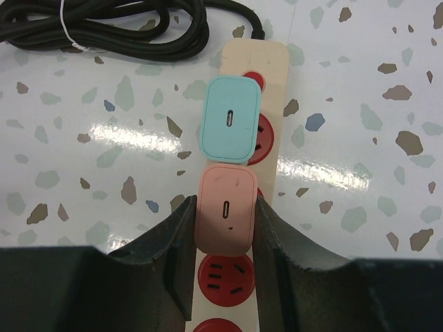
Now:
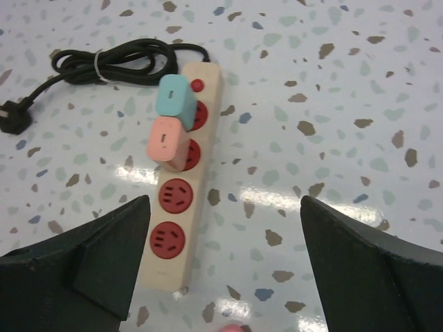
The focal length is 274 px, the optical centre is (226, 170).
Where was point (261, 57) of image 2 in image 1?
[340, 19]
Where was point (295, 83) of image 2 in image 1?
[395, 67]
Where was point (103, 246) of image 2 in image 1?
on the gripper
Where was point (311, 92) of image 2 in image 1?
[418, 84]
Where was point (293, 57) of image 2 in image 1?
[392, 22]
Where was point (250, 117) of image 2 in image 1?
[324, 121]
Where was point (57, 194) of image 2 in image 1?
[13, 236]
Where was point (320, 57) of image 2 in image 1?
[435, 26]
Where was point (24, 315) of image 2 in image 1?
on the gripper
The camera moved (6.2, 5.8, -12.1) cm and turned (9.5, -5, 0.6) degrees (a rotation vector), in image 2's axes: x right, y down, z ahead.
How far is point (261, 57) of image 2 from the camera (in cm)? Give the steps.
In image 1: (340, 19)
Lens distortion: small
Corrected for the turn = (340, 19) rotated by (-9.5, 5, -0.6) degrees = (358, 68)
Disparity in x = 358 - 261 = 97 px
Pixels from centre = 358 - 226 = 132 px
Depth = (focal length * move right - pixels from centre * move ahead) / disparity = (274 * 6.2 - 132 * (-12.1)) / 97 = (1698.8 - (-1597.2)) / 97 = 3296 / 97 = 34.0 cm
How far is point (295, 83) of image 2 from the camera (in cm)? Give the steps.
In image 1: (395, 67)
Lens distortion: small
Corrected for the turn = (395, 67) rotated by (-9.5, 5, -0.6) degrees = (420, 110)
Disparity in x = 420 - 295 = 125 px
Pixels from centre = 420 - 226 = 194 px
Depth = (focal length * move right - pixels from centre * move ahead) / disparity = (274 * 6.2 - 194 * (-12.1)) / 125 = (1698.8 - (-2347.4)) / 125 = 4046.2 / 125 = 32.4 cm
